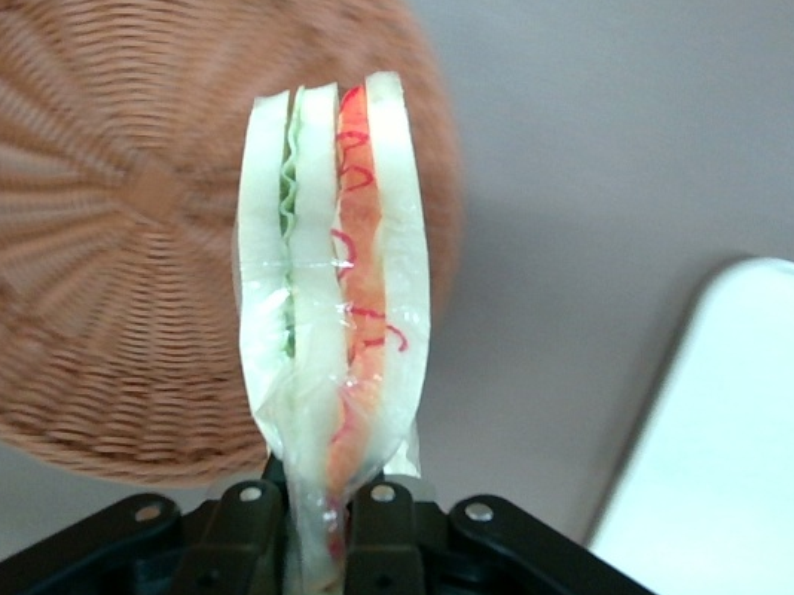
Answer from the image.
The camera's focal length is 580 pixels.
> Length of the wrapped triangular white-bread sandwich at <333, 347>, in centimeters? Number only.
11.5
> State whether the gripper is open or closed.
Closed around an item
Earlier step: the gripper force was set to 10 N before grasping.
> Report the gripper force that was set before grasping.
The gripper force was set to 10 N.
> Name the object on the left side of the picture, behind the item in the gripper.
A round woven wicker basket
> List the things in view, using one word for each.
Sandwich, basket, gripper, table
